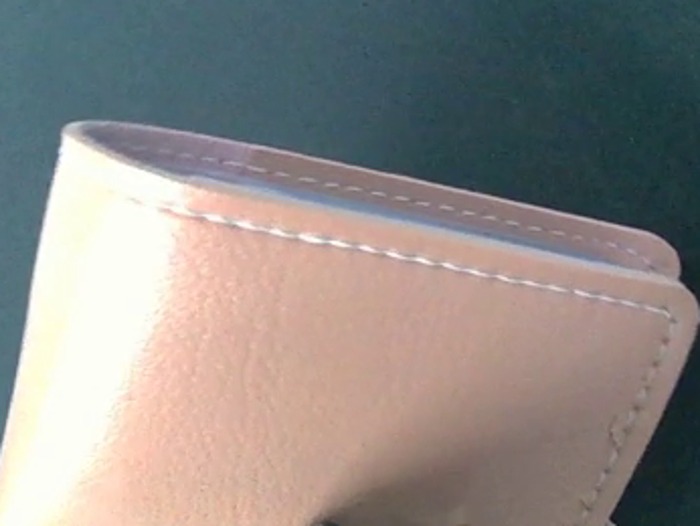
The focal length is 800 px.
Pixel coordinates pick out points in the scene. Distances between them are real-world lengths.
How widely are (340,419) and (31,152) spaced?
0.445 ft

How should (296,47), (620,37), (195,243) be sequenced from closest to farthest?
(195,243), (620,37), (296,47)

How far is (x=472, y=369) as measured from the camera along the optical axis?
83 millimetres

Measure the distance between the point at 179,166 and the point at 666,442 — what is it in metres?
0.075

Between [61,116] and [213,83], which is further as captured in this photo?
[61,116]

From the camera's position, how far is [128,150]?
0.274 ft

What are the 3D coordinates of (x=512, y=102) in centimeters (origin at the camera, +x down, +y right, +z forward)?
(-2.4, 2.4, 11.9)

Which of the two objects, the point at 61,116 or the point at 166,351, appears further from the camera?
the point at 61,116

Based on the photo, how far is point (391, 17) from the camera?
0.131 metres

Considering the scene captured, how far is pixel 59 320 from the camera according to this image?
0.084 meters

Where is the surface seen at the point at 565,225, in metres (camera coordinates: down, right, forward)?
(-0.004, 0.026, 0.095)

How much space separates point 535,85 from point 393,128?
0.025 metres

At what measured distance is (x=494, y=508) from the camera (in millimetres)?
88

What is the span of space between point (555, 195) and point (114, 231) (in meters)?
0.065

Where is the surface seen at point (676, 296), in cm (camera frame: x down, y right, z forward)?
(0.4, 3.4, 8.2)

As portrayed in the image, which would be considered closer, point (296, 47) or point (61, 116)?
point (296, 47)

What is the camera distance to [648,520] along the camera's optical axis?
11.0cm

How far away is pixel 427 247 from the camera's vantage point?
7.9 centimetres

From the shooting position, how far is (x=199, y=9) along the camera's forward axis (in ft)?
0.512

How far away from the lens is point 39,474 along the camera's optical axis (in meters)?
0.088

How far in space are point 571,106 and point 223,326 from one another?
63 mm

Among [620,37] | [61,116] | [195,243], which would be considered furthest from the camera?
[61,116]
